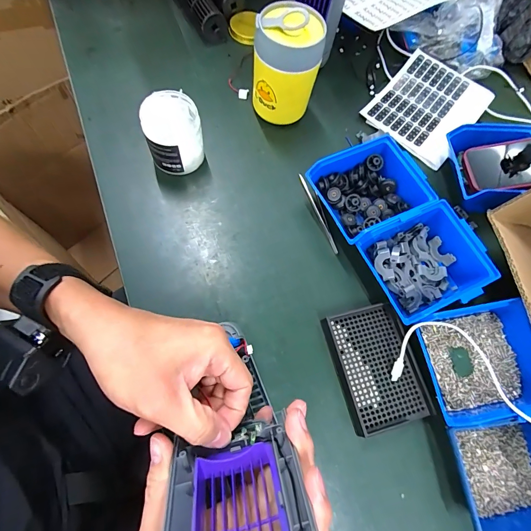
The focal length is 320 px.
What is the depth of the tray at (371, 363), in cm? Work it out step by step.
Endpoints: (358, 308), (397, 426)
True span ~ 14.6 cm
Span in pixels = sqrt((397 - 358)**2 + (426 - 308)**2) = 124 px
Depth = focal length * true span / span in pixels = 320 * 14.6 / 124 = 37.7 cm
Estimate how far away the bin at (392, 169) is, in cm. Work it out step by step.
Endpoints: (329, 214), (418, 166)
True span ~ 13.8 cm
Span in pixels = sqrt((418 - 329)**2 + (214 - 166)**2) = 101 px
Depth = focal length * true span / span in pixels = 320 * 13.8 / 101 = 43.7 cm
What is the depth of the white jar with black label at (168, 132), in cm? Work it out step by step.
Endpoints: (172, 89), (172, 175)
True span ~ 11.6 cm
Span in pixels = 175 - 89 = 86 px
Depth = focal length * true span / span in pixels = 320 * 11.6 / 86 = 43.2 cm
